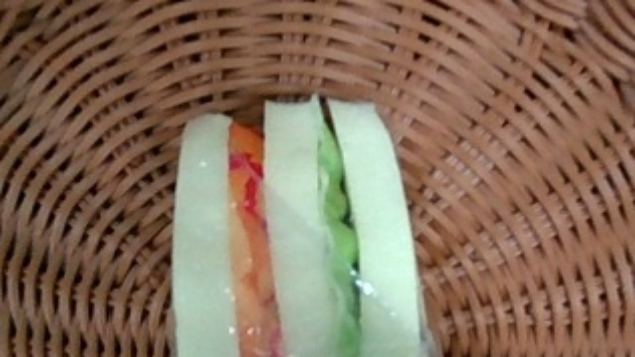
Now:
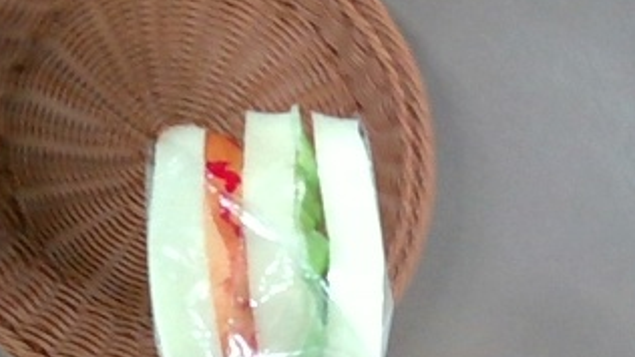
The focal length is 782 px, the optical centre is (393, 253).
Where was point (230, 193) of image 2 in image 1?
moved
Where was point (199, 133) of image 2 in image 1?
moved
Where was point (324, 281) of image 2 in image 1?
moved
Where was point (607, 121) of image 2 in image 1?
out of view
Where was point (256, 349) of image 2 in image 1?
moved
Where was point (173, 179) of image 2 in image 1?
moved
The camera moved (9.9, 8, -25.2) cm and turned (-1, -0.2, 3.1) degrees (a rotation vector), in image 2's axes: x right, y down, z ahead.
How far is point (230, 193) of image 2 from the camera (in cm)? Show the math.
Same point in image 1: it moved, so can't triangulate
Depth ≈ 15.9 cm
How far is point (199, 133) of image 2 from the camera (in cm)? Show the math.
Same point in image 1: it moved, so can't triangulate
Depth ≈ 17.0 cm
